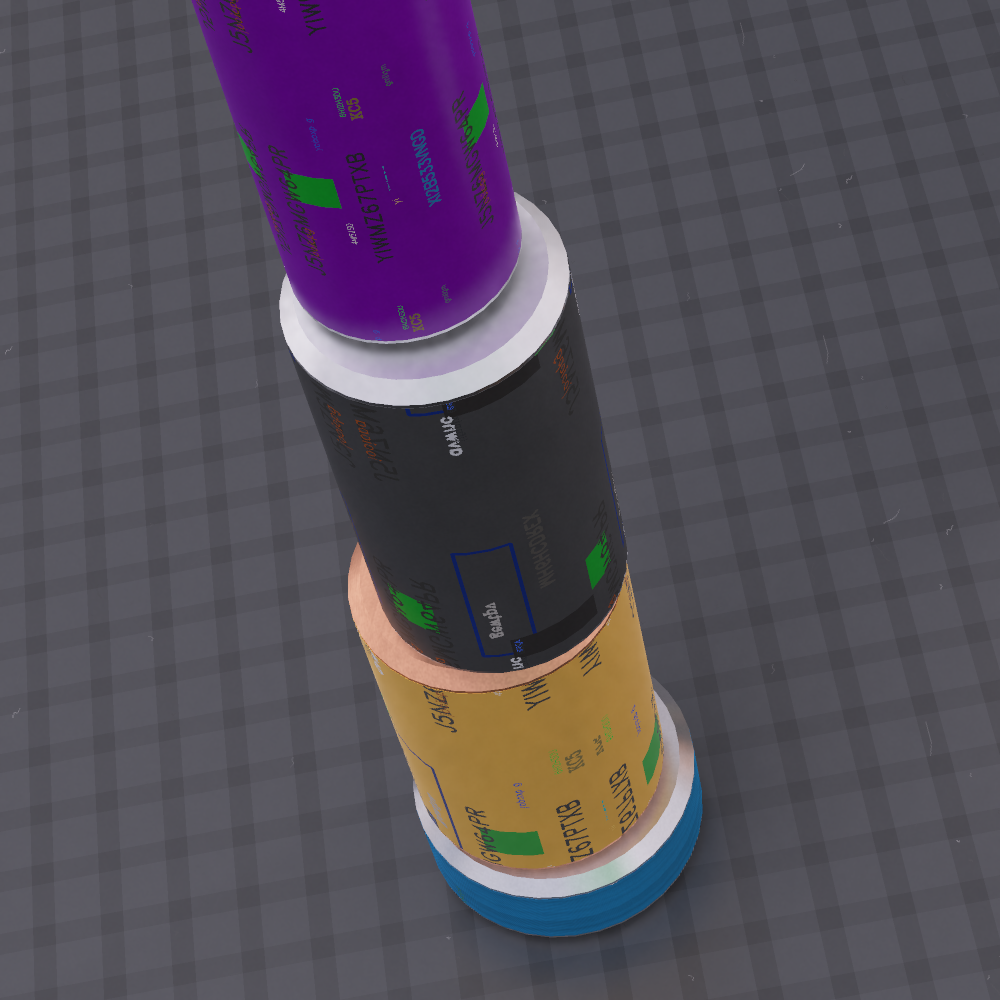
Depth to the surface at <527, 911>, please. I need it in millimeters.
About 748 mm.
Tell me how far it is between the surface at <169, 586> and the can near <476, 468>. I need it in millimeters.
About 308 mm.
What's the as-the-crow-flies distance from the surface at <387, 725> to the surface at <508, 851>, in millimeters?
About 101 mm.
Find the distance between the can near <476, 468> and the camera. I need it in millimeters.
About 573 mm.
